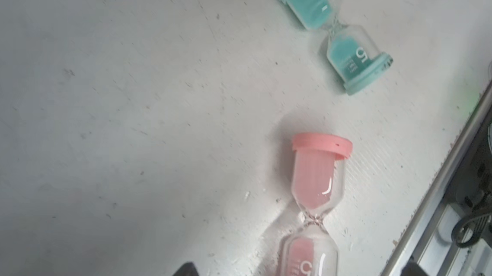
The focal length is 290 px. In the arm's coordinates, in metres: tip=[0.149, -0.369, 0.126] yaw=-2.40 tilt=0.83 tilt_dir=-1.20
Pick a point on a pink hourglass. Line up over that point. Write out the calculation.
Pink hourglass: pixel (313, 228)
Where the gripper would land: (216, 228)
Gap right in the image: about 0.062 m
Gap up in the image: about 0.001 m
Image right, in the arm's axes = (cos(yaw), sin(yaw)) = (cos(-2.40), sin(-2.40)) = (-0.737, -0.675)
Image up, in the arm's axes = (-sin(yaw), cos(yaw)) = (0.675, -0.737)
Move = gap right * image right + gap up * image up = 0.062 * (-0.737, -0.675) + 0.001 * (0.675, -0.737) = (-0.045, -0.043) m
Goal = tip + move = (0.149, -0.369) + (-0.045, -0.043) = (0.104, -0.412) m
Length of the move = sqrt((-0.045)^2 + (-0.043)^2) = 0.062 m
Already lined up (within 0.02 m)? 0.062 >= 0.02, so no
